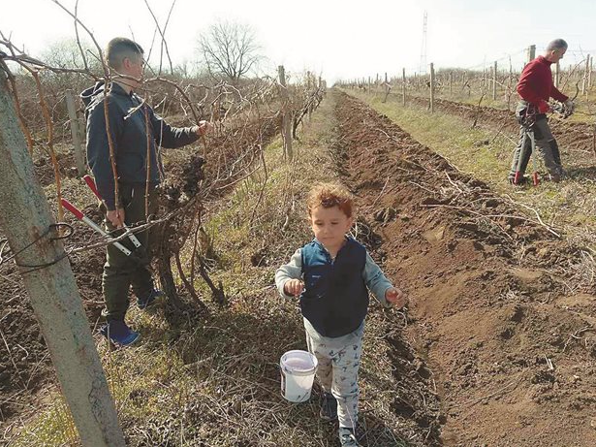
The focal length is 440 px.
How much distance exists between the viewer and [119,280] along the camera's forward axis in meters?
3.16

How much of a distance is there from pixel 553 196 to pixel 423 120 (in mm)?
9276

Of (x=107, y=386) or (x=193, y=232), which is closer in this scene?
(x=107, y=386)

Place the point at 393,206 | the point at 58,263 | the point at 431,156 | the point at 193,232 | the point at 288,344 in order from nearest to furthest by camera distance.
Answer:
the point at 58,263
the point at 288,344
the point at 193,232
the point at 393,206
the point at 431,156

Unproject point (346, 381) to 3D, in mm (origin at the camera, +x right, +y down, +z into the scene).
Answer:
(255, 829, 2298)

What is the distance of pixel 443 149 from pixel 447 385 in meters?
7.54

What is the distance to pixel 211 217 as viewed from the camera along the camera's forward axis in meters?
5.52

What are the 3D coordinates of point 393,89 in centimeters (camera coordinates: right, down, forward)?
(924, -1287, 4209)

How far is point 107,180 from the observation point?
112 inches

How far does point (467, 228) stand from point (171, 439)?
12.2 ft

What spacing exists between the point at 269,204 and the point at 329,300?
334 centimetres

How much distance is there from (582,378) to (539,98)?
174 inches

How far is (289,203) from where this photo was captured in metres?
5.37

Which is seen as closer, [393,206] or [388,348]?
[388,348]

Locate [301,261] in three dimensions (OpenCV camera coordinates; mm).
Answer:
(21, 203, 2348)

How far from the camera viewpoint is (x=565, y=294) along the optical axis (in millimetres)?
3534

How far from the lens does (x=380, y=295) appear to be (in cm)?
217

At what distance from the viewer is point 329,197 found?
2.15 m

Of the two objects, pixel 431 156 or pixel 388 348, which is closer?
pixel 388 348

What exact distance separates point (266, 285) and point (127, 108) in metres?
1.76

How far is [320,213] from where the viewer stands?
2.19 metres

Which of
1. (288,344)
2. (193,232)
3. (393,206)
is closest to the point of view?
(288,344)

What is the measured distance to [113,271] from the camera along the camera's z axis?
315cm
